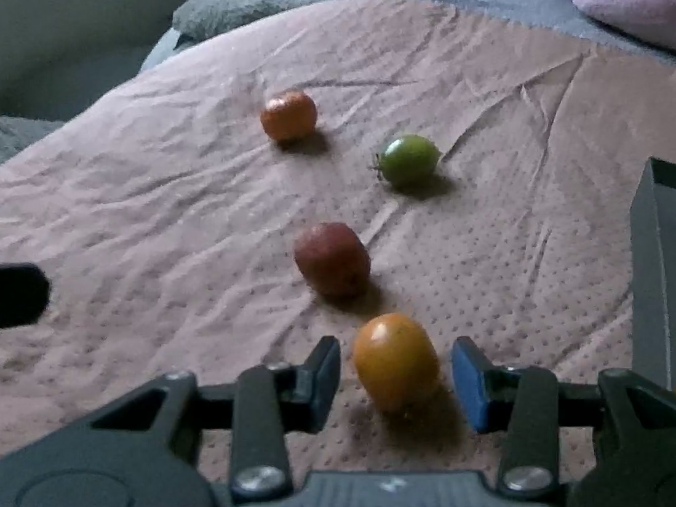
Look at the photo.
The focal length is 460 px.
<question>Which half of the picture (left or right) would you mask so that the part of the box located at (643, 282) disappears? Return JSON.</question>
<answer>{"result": "right"}</answer>
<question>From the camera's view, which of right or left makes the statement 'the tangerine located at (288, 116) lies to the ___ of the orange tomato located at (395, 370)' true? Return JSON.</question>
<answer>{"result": "left"}</answer>
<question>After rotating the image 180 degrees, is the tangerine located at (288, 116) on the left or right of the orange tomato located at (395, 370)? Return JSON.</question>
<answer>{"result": "right"}</answer>
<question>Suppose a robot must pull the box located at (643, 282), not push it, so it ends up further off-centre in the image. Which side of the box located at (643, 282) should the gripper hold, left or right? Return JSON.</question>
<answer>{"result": "right"}</answer>
